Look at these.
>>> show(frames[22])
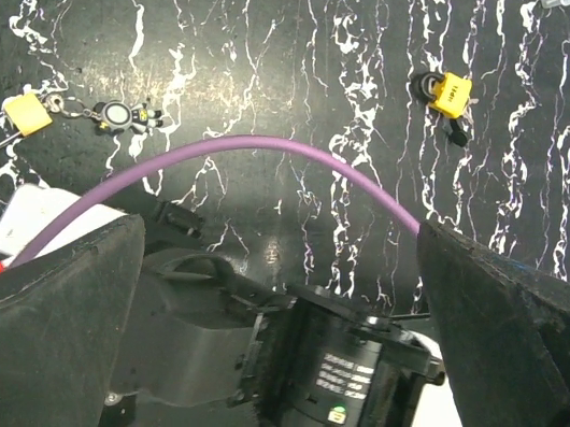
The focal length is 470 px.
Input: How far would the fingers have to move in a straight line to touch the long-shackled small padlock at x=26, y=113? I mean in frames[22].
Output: roughly 32.3 cm
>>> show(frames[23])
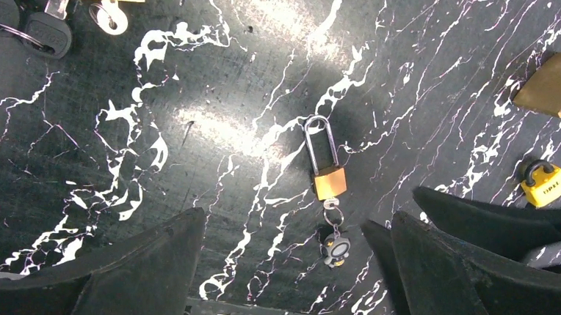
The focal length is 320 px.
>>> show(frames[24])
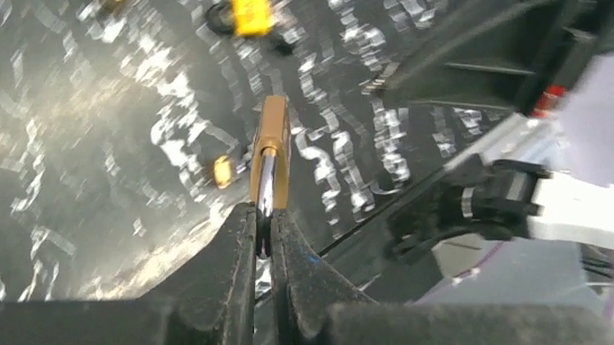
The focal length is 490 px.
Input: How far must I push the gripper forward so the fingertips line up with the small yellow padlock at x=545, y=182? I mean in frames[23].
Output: roughly 16.7 cm
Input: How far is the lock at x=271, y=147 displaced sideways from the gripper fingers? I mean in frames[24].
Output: right by 0.3 cm
